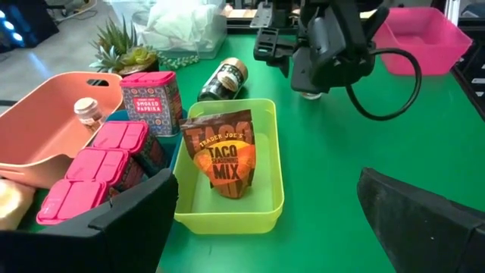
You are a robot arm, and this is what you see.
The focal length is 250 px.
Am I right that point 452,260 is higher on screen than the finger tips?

no

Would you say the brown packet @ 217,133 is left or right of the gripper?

left

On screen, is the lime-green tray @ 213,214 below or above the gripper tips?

below

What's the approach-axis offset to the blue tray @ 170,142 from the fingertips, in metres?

0.228 metres

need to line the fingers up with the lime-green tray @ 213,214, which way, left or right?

left

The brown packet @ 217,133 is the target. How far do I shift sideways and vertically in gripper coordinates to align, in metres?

0.040 metres to the left; 0.032 metres down

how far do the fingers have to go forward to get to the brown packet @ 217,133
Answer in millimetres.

160 millimetres

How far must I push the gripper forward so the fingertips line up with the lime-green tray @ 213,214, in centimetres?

11.2 centimetres

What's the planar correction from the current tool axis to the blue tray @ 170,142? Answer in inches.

4.5 inches to the left; 2.7 inches down

